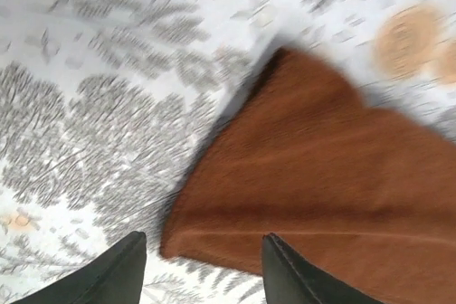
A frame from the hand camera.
Does the extended centerline of the gripper come within 0.05 m of the white flowery table cover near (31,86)?
A. No
B. Yes
Answer:
A. No
Would the soft brown terry towel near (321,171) remain out ahead of the end effector after it moves 0.2 m forward?
A. Yes
B. No
Answer:
B. No
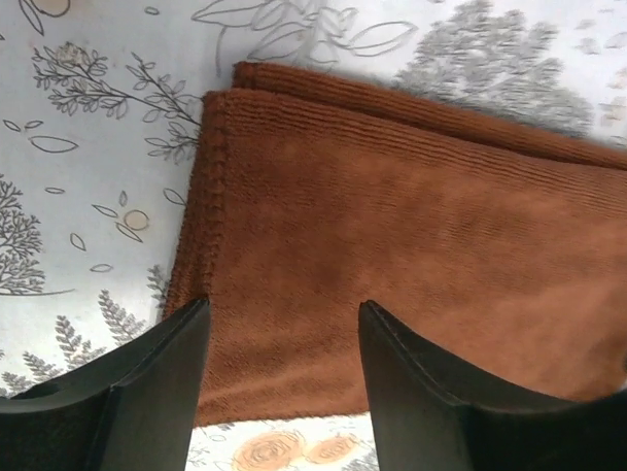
Does the extended centerline of the gripper come within 0.05 m of the brown towel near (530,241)?
A. Yes
B. No
Answer:
B. No
Would the brown towel remain out ahead of the end effector after it moves 0.02 m forward?
A. No
B. Yes
Answer:
B. Yes
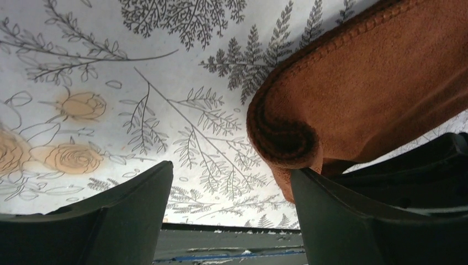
Would the brown towel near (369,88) remain out ahead of the end effector after it moves 0.03 m forward?
A. Yes
B. No
Answer:
A. Yes
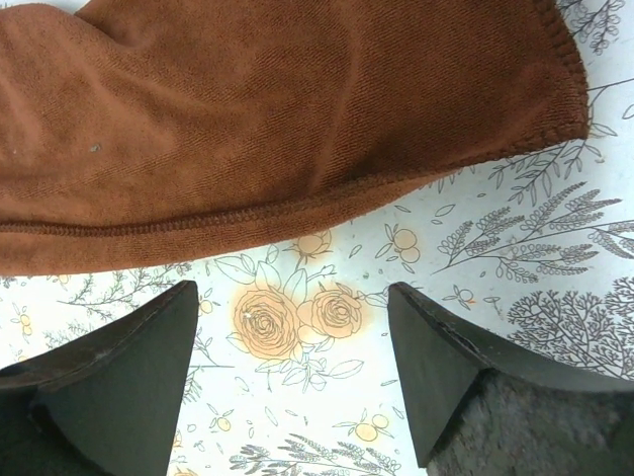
Would the soft brown terry towel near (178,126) remain out ahead of the end effector after it moves 0.2 m forward?
A. Yes
B. No
Answer:
B. No
